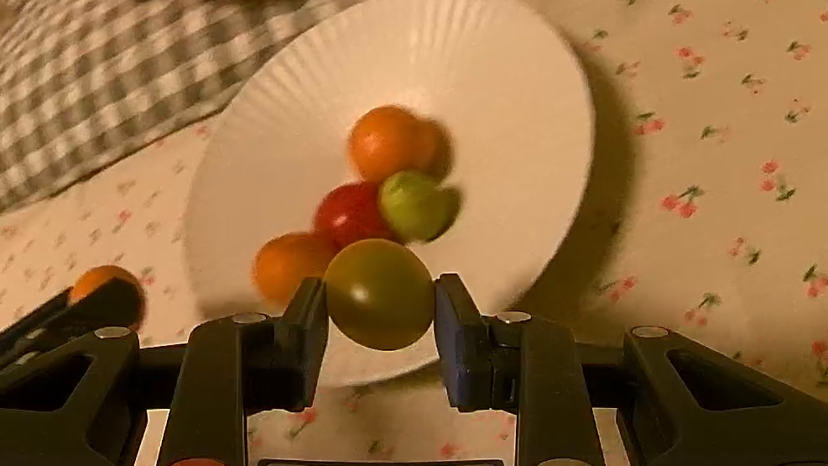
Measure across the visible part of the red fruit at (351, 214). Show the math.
True size ≈ 3.2 cm
Opposite edges: (313, 221), (379, 210)
Size in pixels = √((379 - 313)² + (221 - 210)²) = 67 px
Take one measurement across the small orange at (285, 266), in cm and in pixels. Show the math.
True size ≈ 3.7 cm
Opposite edges: (257, 288), (323, 238)
Size in pixels = √((323 - 257)² + (288 - 238)²) = 83 px
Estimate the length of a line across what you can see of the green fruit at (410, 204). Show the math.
True size ≈ 3.6 cm
Opposite edges: (380, 187), (448, 226)
Size in pixels = √((448 - 380)² + (226 - 187)²) = 78 px
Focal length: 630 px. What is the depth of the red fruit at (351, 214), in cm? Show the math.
Distance from the camera = focal length × true size / size in pixels = 630 × 3.2 / 67 = 30.1 cm
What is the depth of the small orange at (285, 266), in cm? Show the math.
Distance from the camera = focal length × true size / size in pixels = 630 × 3.7 / 83 = 28.1 cm
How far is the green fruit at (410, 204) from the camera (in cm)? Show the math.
Distance from the camera = focal length × true size / size in pixels = 630 × 3.6 / 78 = 29.1 cm
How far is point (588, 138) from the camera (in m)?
0.24
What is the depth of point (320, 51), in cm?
36.2
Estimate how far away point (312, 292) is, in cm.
12.5
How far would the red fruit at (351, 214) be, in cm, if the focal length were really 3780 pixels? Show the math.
Distance from the camera = focal length × true size / size in pixels = 3780 × 3.2 / 67 = 180.5 cm
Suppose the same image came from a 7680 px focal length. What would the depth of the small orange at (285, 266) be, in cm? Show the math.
Distance from the camera = focal length × true size / size in pixels = 7680 × 3.7 / 83 = 342.4 cm
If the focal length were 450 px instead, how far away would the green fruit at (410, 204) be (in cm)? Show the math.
Distance from the camera = focal length × true size / size in pixels = 450 × 3.6 / 78 = 20.8 cm
